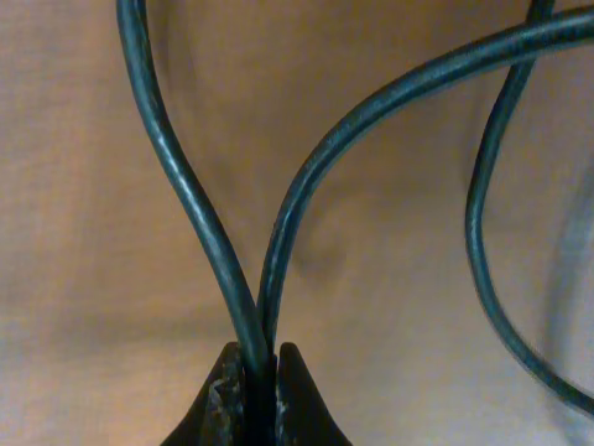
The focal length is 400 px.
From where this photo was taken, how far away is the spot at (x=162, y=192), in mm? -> 109 mm
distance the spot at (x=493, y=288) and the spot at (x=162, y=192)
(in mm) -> 159 mm
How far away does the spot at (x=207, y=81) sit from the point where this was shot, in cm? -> 11 cm
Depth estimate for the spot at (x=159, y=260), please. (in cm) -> 11 cm
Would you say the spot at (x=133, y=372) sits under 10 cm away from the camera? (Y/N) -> N
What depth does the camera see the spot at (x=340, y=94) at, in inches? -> 5 in
